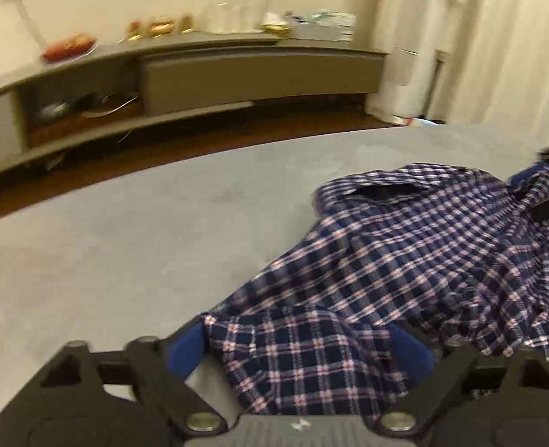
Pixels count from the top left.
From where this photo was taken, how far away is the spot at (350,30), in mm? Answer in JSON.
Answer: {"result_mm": 1493}
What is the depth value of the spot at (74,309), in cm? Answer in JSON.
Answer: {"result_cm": 14.6}
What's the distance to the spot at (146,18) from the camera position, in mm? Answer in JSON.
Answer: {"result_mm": 1086}
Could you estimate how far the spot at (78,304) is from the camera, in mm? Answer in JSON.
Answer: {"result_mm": 148}
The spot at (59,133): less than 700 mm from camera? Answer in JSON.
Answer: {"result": false}
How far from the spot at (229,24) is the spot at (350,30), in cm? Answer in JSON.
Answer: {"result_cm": 69.0}
